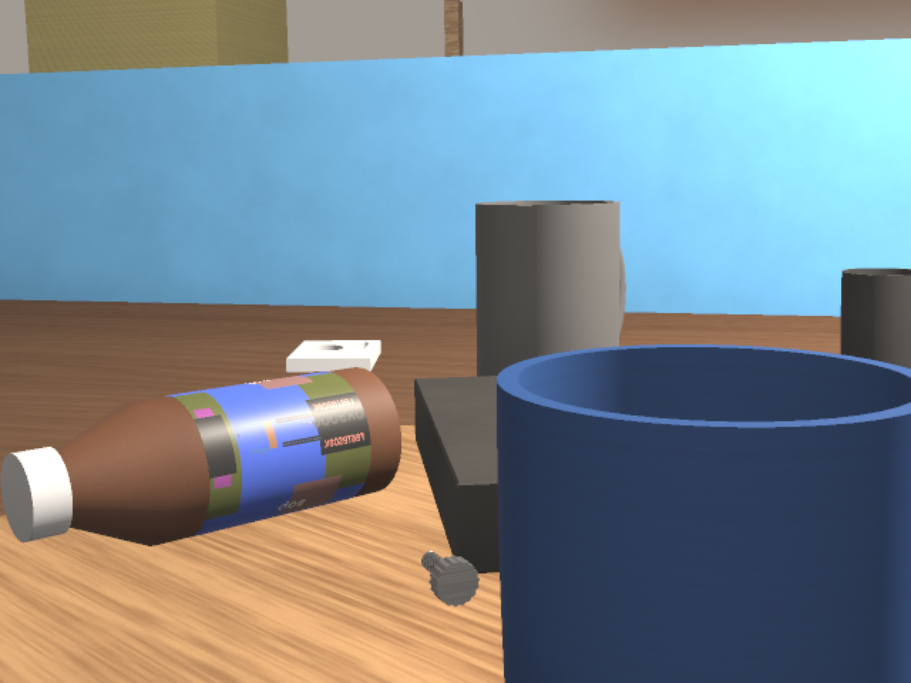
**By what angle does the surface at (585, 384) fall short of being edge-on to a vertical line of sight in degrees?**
0°.

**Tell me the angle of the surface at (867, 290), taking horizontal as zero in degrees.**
89°.

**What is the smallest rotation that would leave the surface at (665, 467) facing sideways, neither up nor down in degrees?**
0°.

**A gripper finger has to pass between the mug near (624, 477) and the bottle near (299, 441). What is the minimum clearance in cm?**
10.7cm.

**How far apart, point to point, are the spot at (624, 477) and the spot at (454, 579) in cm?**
14.1cm.

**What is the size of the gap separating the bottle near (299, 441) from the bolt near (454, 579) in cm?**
7.3cm.

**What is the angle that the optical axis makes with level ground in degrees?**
9°.

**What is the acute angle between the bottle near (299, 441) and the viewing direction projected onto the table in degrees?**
50°.

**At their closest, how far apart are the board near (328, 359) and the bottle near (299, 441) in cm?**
26.2cm.

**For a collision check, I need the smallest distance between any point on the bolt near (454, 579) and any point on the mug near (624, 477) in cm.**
2.3cm.

